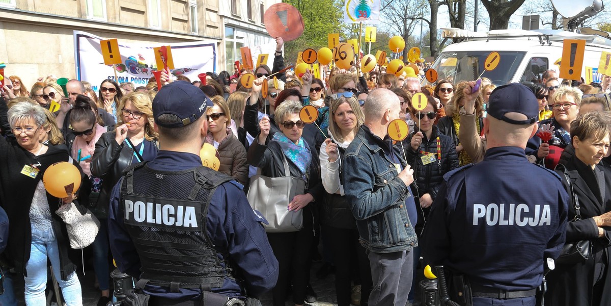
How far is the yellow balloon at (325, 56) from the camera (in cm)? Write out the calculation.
Endpoints: (324, 47), (324, 65)
Real size ≈ 29.4 cm
Size in the image = 65 − 47 = 18 px
Focal length ≈ 460 px
Depth = focal length × real size ÷ size in the image = 460 × 29.4 ÷ 18 = 751.3 cm
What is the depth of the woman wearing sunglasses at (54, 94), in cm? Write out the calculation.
Endpoints: (48, 82), (48, 109)
Real size ≈ 35.9 cm
Size in the image = 109 − 82 = 27 px
Depth = focal length × real size ÷ size in the image = 460 × 35.9 ÷ 27 = 611.6 cm
